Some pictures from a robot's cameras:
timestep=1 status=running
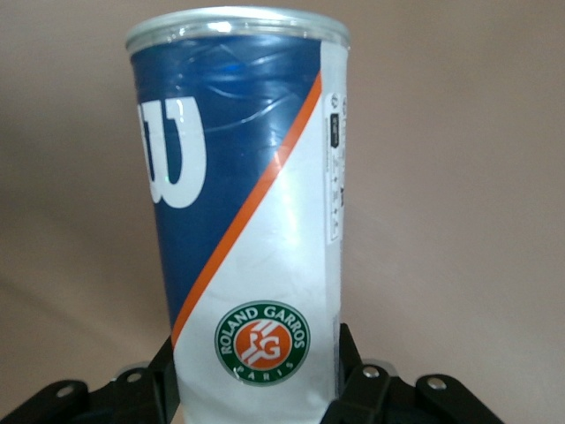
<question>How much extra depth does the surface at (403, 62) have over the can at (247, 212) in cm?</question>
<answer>20.2 centimetres</answer>
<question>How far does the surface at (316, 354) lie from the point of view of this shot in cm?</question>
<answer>11.6 centimetres</answer>
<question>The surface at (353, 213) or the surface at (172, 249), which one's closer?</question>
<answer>the surface at (172, 249)</answer>
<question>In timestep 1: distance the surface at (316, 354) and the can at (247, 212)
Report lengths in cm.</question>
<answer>5.5 centimetres</answer>
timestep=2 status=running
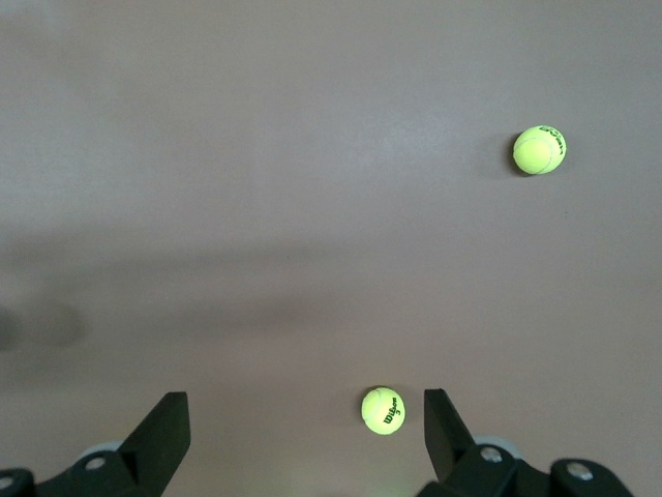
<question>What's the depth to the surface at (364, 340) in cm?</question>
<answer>64.7 centimetres</answer>
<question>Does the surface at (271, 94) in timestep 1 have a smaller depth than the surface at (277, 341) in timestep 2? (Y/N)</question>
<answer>Y</answer>
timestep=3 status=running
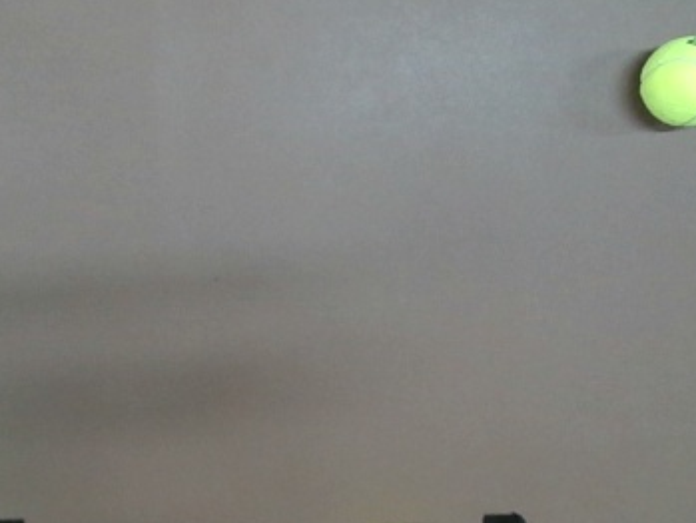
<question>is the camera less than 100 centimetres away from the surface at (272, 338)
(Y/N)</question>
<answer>Y</answer>
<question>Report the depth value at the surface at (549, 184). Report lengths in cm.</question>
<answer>63.2 centimetres</answer>
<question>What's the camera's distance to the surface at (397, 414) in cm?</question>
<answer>65.8 centimetres</answer>
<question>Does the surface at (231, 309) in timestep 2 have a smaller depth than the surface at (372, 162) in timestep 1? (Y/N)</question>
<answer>N</answer>
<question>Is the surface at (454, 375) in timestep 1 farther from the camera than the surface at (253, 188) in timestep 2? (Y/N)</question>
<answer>N</answer>
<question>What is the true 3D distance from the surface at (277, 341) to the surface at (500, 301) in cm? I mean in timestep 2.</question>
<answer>36.1 centimetres</answer>
